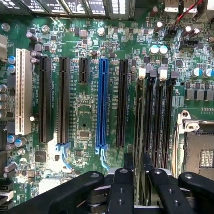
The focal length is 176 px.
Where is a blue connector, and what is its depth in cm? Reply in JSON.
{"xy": [101, 102], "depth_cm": 17.9}
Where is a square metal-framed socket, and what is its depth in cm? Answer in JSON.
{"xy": [210, 152], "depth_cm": 18.8}
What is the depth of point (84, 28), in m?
0.181
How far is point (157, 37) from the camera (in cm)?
18.1
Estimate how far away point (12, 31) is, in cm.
18.0
